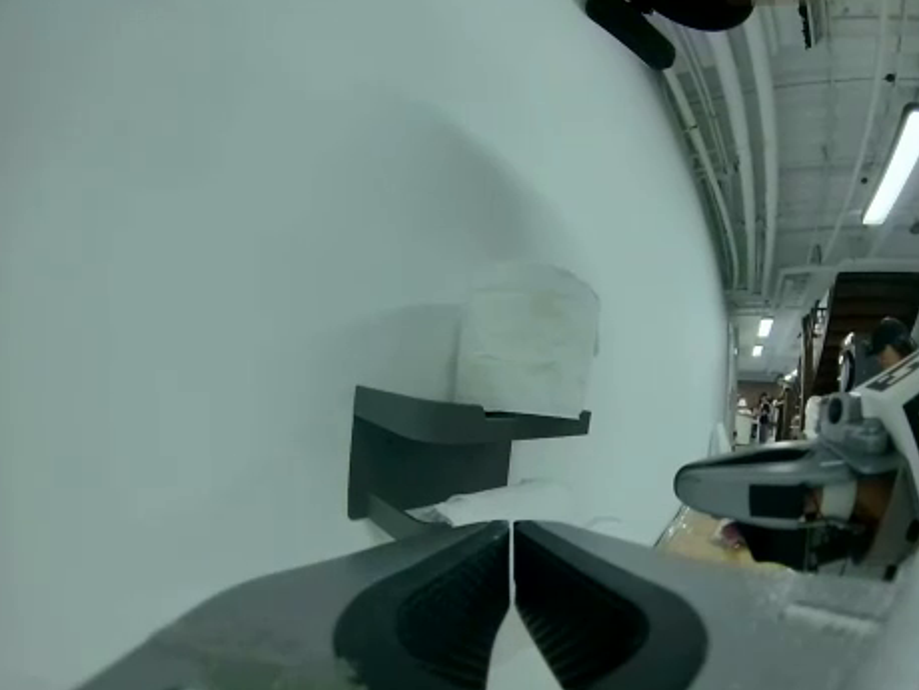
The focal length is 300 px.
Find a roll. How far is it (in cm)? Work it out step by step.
Position in the image: (528, 341)
Endpoints: (519, 415), (535, 264)
Span in pixels = √((535 − 519)² + (415 − 264)²) = 152 px
Physical span ≈ 9.9 cm
Depth = focal length × physical span ÷ span in pixels = 300 × 9.9 ÷ 152 = 19.5 cm
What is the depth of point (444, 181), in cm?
23.9
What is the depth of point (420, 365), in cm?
23.3
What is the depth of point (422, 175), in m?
0.223
